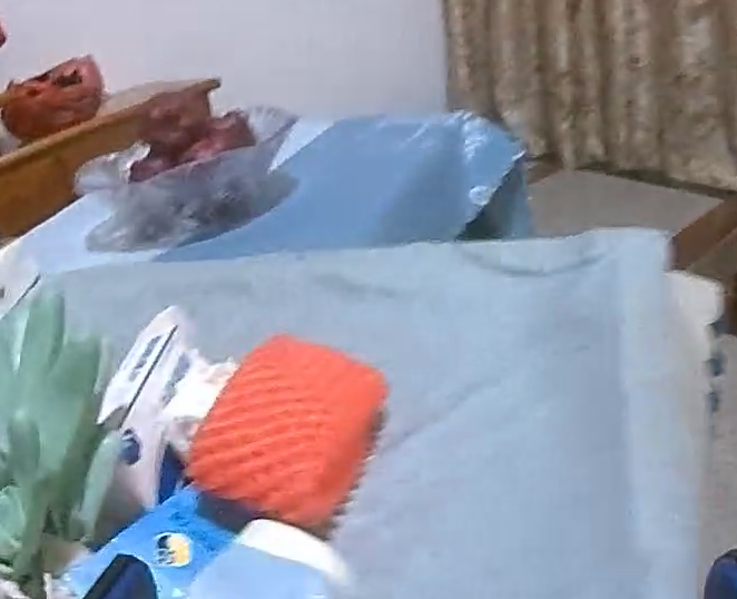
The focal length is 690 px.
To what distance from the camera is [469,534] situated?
0.279 meters

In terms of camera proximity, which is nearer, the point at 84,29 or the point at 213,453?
the point at 213,453

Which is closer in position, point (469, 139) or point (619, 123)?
point (469, 139)

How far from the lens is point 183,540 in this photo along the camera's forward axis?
0.287 meters

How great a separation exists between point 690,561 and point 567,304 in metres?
0.208

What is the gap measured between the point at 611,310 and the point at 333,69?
2063 millimetres

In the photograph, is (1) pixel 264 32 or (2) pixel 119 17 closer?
(2) pixel 119 17

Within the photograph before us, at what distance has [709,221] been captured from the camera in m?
1.759

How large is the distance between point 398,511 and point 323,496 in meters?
0.045

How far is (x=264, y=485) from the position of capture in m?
0.273

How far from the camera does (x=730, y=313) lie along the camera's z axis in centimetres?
122.9

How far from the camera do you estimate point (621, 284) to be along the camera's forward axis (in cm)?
38.6

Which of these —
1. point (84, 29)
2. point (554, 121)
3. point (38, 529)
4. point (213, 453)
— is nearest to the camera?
point (38, 529)

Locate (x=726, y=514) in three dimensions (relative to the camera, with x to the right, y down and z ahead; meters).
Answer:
(0.506, 0.300, 0.842)

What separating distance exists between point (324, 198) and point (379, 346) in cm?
36.3

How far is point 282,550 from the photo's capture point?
230 millimetres

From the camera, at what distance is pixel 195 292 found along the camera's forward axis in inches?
21.54

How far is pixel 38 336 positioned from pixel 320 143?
2.506ft

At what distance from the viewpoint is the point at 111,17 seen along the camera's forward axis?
1.690 meters

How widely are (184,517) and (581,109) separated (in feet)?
7.330

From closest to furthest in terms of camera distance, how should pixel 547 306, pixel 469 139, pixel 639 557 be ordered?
1. pixel 639 557
2. pixel 547 306
3. pixel 469 139

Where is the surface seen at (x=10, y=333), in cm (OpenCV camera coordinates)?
(-18.1, 1.3, 31.1)

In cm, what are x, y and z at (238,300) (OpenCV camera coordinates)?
(-9.9, 0.0, 51.5)
